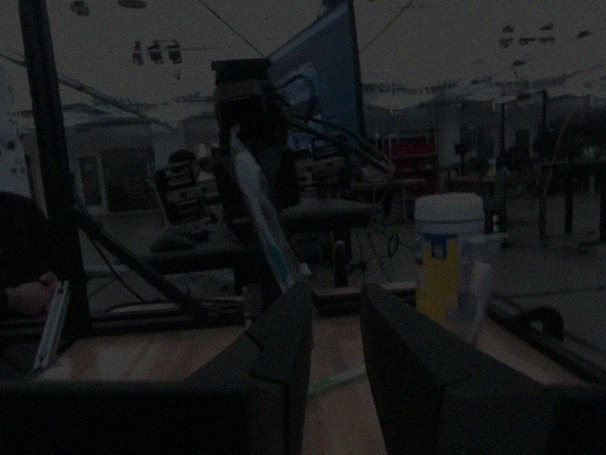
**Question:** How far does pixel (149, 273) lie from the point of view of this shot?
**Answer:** ~72.5cm.

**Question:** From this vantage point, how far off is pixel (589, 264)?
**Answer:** ~392.4cm.

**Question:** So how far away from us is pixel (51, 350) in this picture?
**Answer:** ~64.3cm.

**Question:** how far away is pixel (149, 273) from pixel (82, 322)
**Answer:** ~15.3cm.

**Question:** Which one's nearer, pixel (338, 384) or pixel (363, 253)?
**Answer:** Pixel (338, 384).

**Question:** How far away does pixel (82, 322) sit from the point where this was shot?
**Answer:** ~72.9cm.

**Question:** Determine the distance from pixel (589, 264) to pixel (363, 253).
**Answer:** ~216.6cm.

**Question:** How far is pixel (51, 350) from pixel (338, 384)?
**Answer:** ~46.3cm.

